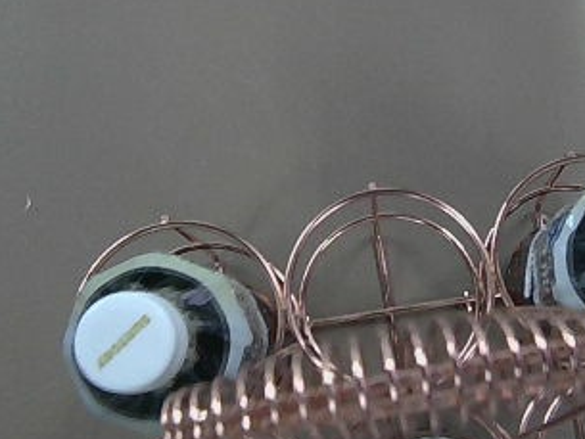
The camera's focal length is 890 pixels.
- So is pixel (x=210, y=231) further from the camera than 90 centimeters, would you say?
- no
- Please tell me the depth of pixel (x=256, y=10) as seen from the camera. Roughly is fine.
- 61 centimeters
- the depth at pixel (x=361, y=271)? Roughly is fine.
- 58 centimeters
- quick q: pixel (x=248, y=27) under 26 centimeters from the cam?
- no
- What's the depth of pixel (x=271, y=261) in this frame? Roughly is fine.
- 58 centimeters
